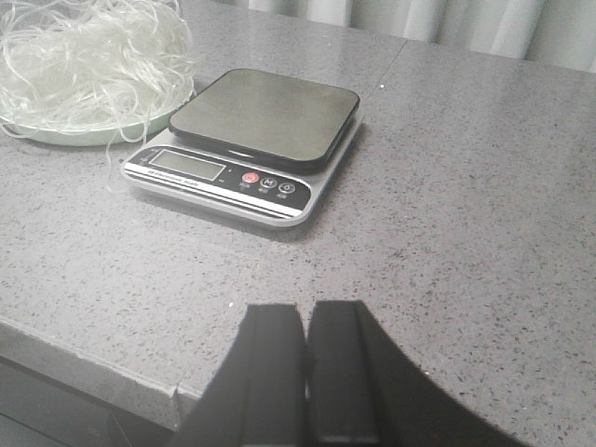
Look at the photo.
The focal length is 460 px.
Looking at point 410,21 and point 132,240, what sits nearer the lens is point 132,240.
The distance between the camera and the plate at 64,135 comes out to 385 mm.
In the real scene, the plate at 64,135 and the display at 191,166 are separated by 121 mm, point to point.
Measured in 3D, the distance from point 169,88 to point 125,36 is 59 mm.
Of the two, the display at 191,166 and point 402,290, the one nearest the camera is point 402,290.
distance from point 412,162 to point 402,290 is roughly 164 mm
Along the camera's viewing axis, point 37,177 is 362 mm out.
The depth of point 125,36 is 410 mm.
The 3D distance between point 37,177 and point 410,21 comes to 580 mm.
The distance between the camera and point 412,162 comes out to 424 mm.
